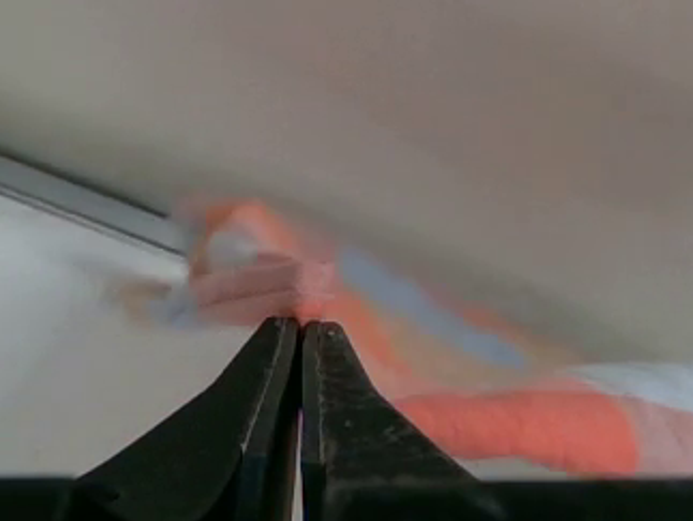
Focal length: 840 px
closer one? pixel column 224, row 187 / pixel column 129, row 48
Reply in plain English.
The nearer one is pixel column 129, row 48.
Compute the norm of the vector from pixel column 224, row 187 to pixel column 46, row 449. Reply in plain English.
Best guess: 204mm.
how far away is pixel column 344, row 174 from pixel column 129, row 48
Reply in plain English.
About 156mm apart.
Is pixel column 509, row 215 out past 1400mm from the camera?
no
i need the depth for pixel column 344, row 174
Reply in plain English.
The camera is 549mm from pixel column 344, row 174.
